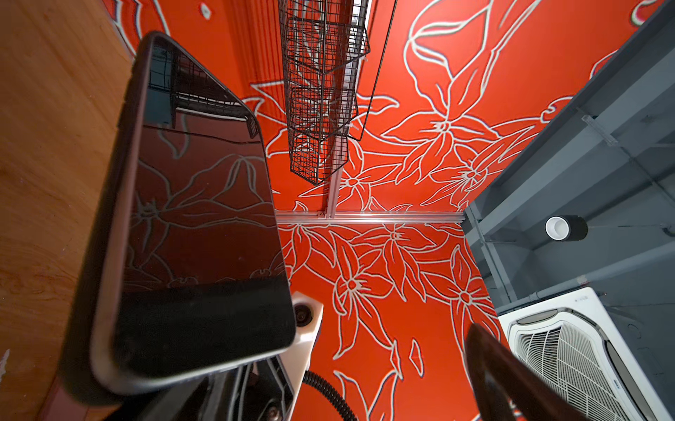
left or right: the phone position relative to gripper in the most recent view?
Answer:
left
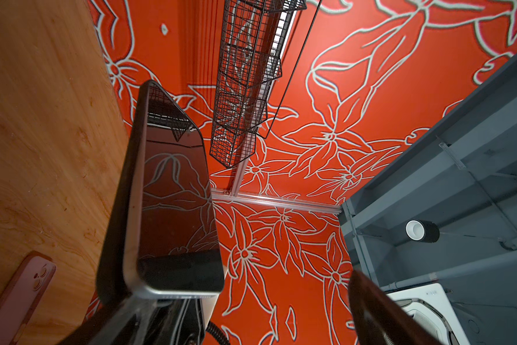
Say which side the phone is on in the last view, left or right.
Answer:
left
